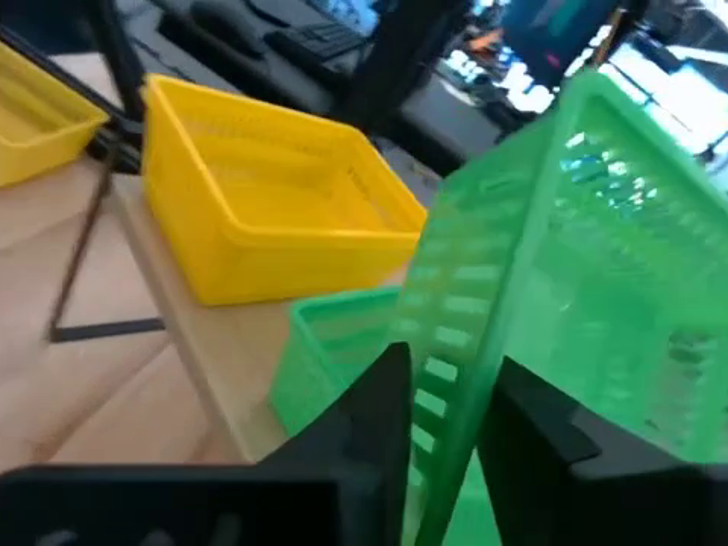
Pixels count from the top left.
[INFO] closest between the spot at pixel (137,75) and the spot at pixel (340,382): The spot at pixel (340,382)
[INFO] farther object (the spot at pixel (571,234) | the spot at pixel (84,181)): The spot at pixel (84,181)
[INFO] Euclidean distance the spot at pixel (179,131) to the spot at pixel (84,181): 31.1cm
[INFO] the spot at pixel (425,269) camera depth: 12.8cm
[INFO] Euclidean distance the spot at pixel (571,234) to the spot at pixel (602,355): 5.4cm
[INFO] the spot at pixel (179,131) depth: 23.2cm
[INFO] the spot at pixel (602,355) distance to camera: 18.6cm
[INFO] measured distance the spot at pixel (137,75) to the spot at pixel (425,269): 45.1cm
